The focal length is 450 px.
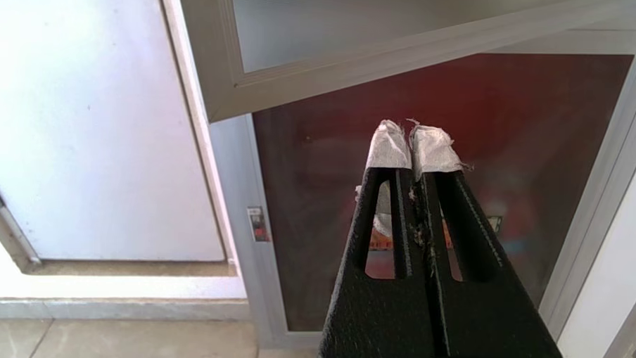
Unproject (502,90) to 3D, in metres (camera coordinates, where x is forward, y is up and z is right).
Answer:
(0.599, 0.123, 0.256)

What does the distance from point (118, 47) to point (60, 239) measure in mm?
608

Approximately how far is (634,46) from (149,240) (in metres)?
1.12

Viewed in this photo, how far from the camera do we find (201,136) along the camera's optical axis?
97.0cm

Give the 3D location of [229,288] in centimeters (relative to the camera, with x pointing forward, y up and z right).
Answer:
(124.7, -28.9, -23.1)

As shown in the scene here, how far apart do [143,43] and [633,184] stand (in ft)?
2.90

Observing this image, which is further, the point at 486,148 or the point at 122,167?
the point at 122,167

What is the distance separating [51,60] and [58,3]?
0.397 feet

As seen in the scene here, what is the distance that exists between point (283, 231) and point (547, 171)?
0.46 m

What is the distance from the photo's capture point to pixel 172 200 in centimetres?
110.2

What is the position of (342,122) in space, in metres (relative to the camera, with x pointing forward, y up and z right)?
(0.655, 0.083, 0.036)

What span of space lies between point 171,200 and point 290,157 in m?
0.51

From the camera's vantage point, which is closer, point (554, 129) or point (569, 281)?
point (554, 129)

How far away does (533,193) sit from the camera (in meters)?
0.72

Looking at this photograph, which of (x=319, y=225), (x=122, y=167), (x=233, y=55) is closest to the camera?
(x=233, y=55)

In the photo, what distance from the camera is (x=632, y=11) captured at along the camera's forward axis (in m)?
0.49

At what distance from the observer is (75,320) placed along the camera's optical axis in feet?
4.42

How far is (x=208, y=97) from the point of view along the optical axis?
1.106ft

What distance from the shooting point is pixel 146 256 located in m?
1.24

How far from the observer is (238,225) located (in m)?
0.82

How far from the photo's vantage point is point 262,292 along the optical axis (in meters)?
0.93

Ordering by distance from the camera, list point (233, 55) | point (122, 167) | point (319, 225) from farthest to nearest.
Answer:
point (122, 167), point (319, 225), point (233, 55)
